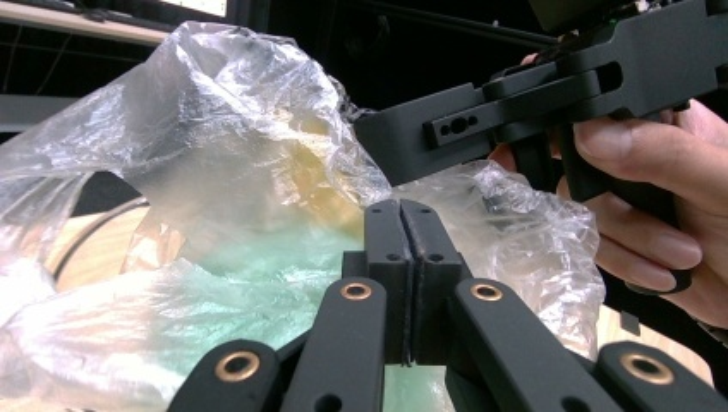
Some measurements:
Q1. From where this photo was taken, how far away is the spot at pixel [517, 198]? Roughly is fine.
A1. about 0.12 m

Q2. Depth of the spot at pixel [14, 107] from the viewer? Roughly is fine.
A2. about 1.61 m

Q3. Which is further into the scene, the spot at pixel [357, 96] or the spot at pixel [503, 83]?
A3. the spot at pixel [357, 96]

